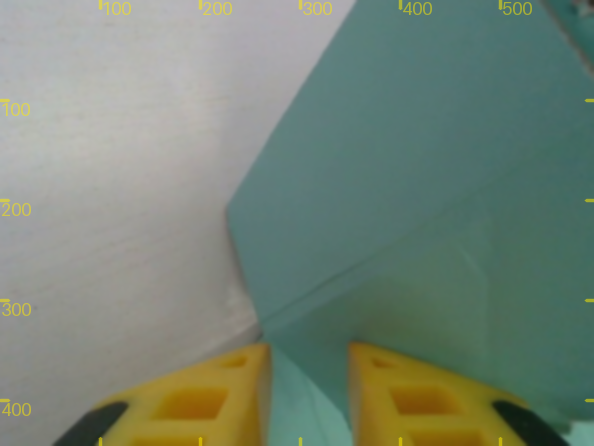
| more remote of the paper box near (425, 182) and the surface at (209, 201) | The surface at (209, 201). |
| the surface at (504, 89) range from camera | 0.049 meters. |
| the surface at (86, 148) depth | 0.109 meters. |
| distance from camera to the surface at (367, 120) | 0.068 meters. |
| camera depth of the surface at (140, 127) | 0.119 meters. |
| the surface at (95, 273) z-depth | 0.105 meters. |
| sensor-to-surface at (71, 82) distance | 0.110 meters. |
